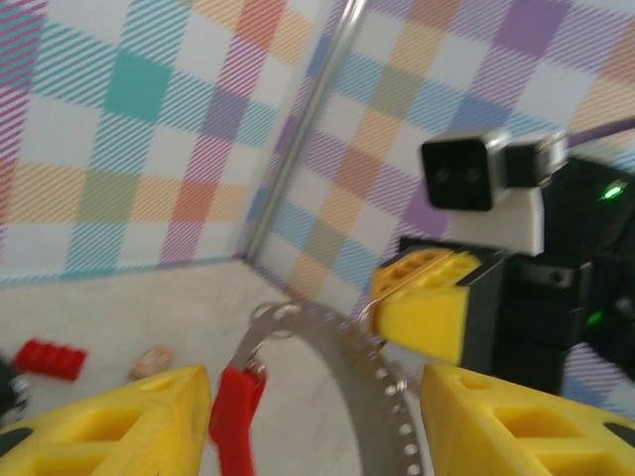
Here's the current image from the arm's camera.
<question>The spot at pixel x=312, y=409 closer than 0.9 meters to the lens? Reply YES or NO.</question>
<answer>YES</answer>
<question>nearer the camera? the spot at pixel x=161, y=360 or the spot at pixel x=117, y=301</question>
<answer>spot at pixel x=161, y=360</answer>
<question>How far is the spot at pixel x=232, y=385 from me, looking through this camera, in meters? Number only.</question>
<answer>0.179</answer>
<question>The spot at pixel x=312, y=409 to the spot at pixel x=220, y=310, how far, in meters? Number only.</question>
<answer>0.237</answer>
<question>Do you think the spot at pixel x=160, y=87 or the spot at pixel x=220, y=310 is closer to the camera?</question>
<answer>spot at pixel x=160, y=87</answer>
<question>Say whether the spot at pixel x=22, y=27 is located less than 0.25 meters from the camera that shot this. Reply YES or NO.</question>
<answer>NO</answer>
<question>what's the real distance the spot at pixel x=232, y=385 to the spot at pixel x=160, y=87
Answer in meters. Number only.</question>
<answer>0.547</answer>
